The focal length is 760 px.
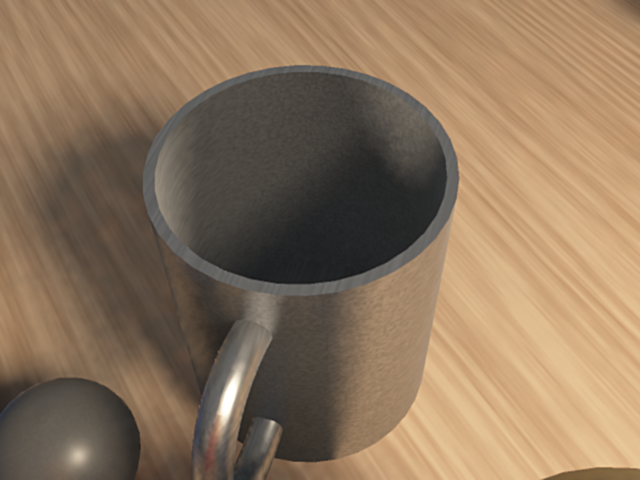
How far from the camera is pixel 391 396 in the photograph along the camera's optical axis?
22.6cm

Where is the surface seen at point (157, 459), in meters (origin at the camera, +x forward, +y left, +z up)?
(0.244, 0.052, -0.070)

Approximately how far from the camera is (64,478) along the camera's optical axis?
0.203 metres

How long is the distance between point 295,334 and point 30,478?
84 millimetres

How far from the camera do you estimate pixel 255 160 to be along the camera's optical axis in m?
0.239

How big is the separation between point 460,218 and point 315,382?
4.99 inches

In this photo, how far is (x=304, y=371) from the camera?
0.643 ft

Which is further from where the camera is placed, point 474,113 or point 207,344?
point 474,113

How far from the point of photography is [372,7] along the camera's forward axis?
0.393m

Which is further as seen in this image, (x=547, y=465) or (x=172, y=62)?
(x=172, y=62)

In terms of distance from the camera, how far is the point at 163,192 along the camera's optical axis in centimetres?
20.2

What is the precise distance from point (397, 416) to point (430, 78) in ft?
0.579

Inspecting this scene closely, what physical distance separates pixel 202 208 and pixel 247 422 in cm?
6.6

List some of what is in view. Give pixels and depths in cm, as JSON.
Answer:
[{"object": "mug", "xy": [301, 218], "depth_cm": 26.7}]

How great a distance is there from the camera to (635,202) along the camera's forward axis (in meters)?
0.308

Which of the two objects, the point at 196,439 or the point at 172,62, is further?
the point at 172,62

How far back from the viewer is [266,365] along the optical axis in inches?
7.71

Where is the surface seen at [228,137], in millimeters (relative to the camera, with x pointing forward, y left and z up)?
(226, 27, 30)
